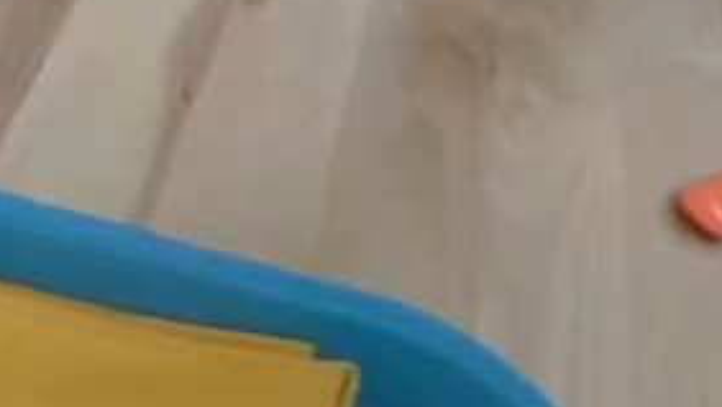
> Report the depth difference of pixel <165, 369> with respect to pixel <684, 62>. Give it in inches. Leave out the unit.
-6.3
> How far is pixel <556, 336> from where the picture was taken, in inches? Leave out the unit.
9.4
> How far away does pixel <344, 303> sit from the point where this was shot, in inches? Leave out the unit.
7.7
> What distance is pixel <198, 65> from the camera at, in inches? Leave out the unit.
10.3
